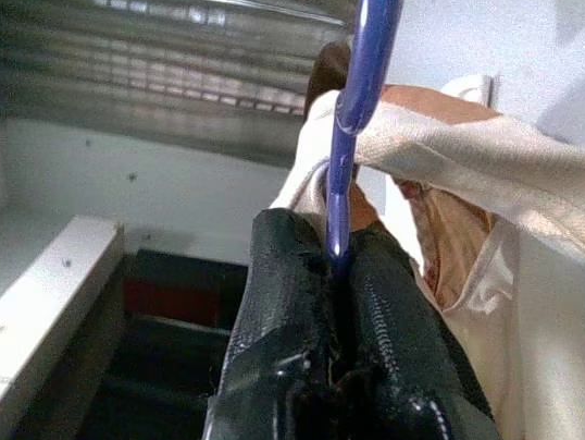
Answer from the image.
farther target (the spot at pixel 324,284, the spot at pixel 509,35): spot at pixel 509,35
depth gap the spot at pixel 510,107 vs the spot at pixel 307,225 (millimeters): 187
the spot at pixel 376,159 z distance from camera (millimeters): 104
